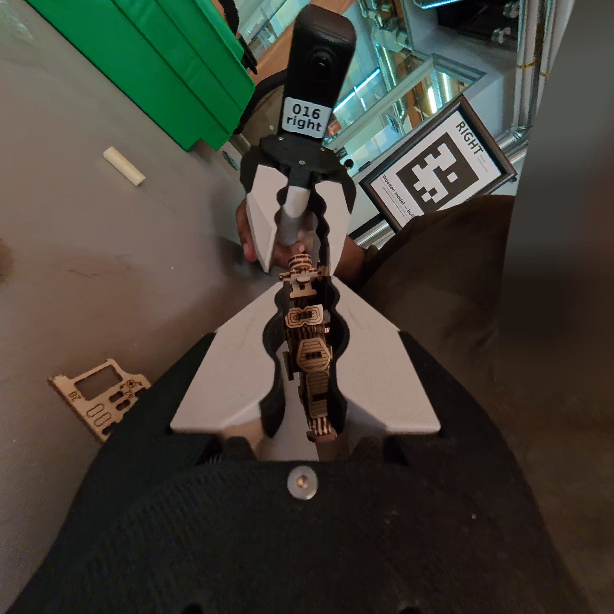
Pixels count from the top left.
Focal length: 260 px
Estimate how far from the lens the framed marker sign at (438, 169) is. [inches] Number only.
26.9
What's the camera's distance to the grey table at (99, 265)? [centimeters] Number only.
13.6
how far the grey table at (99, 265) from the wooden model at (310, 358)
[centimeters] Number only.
12.2
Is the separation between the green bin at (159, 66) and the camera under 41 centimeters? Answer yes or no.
Yes.
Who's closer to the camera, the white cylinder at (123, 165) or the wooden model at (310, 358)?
wooden model
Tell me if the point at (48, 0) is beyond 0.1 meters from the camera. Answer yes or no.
Yes.
